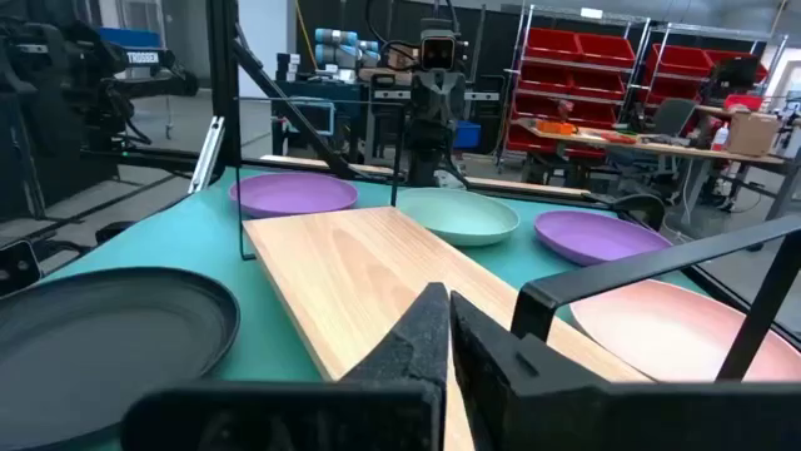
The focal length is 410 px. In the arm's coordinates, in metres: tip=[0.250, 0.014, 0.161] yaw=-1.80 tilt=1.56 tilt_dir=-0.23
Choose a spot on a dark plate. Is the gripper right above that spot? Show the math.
Dark plate: at (115, 332)
Where the gripper would land: below the image
Offset right in the image ≈ -0.226 m
Offset up in the image ≈ 0.173 m
Image right, in the arm's axes = (cos(yaw), sin(yaw)) = (cos(-1.80), sin(-1.80)) = (-0.227, -0.974)
Image up, in the arm's axes = (-sin(yaw), cos(yaw)) = (0.974, -0.227)
Move = offset right * image right + offset up * image up = -0.226 * (-0.227, -0.974) + 0.173 * (0.974, -0.227) = (0.220, 0.181) m
Goal = tip + move = (0.250, 0.014) + (0.220, 0.181) = (0.470, 0.195) m
Distance to move = sqrt(0.220^2 + 0.181^2) = 0.285 m
Lined up (within 0.02 m)? 0.285 >= 0.02, so no
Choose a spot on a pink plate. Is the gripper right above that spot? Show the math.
Pink plate: at (663, 326)
Where the gripper would land: below the image
Offset right in the image ≈ 0.268 m
Offset up in the image ≈ 0.247 m
Image right, in the arm's axes = (cos(yaw), sin(yaw)) = (cos(-1.80), sin(-1.80)) = (-0.227, -0.974)
Image up, in the arm's axes = (-sin(yaw), cos(yaw)) = (0.974, -0.227)
Move = offset right * image right + offset up * image up = 0.268 * (-0.227, -0.974) + 0.247 * (0.974, -0.227) = (0.180, -0.317) m
Goal = tip + move = (0.250, 0.014) + (0.180, -0.317) = (0.430, -0.303) m
Distance to move = sqrt(0.180^2 + (-0.317)^2) = 0.365 m
Lined up (within 0.02 m)? 0.365 >= 0.02, so no
